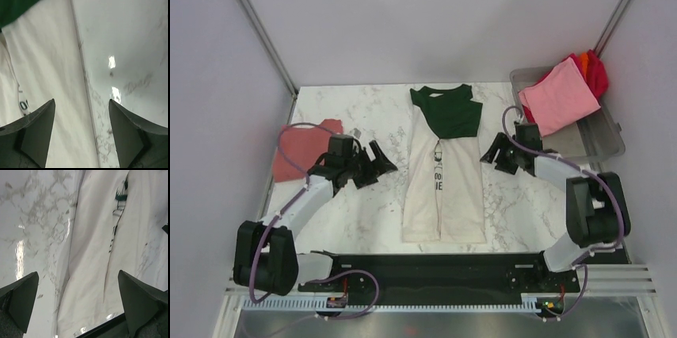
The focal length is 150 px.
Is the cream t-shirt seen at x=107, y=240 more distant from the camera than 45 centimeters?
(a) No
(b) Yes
a
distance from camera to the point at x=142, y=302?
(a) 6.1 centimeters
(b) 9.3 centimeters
b
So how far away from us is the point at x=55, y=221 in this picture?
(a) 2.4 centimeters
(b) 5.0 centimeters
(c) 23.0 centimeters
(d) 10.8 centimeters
c
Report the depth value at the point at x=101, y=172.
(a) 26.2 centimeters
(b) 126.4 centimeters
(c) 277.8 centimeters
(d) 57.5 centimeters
a
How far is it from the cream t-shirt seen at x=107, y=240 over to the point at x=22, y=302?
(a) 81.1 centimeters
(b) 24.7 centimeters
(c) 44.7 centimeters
b
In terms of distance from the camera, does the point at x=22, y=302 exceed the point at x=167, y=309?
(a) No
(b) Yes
b
